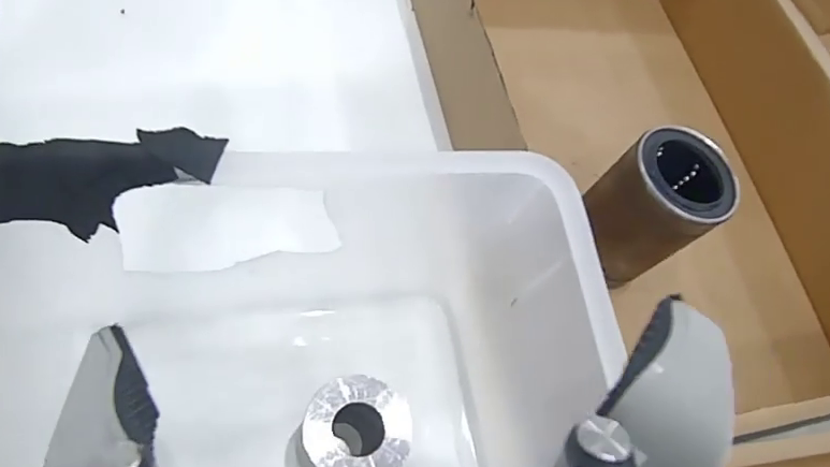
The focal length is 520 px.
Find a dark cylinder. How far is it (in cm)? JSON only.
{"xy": [660, 199], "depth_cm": 20.6}
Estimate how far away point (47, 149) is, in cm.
13.7
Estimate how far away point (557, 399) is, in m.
0.17
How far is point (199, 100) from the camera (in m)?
0.27
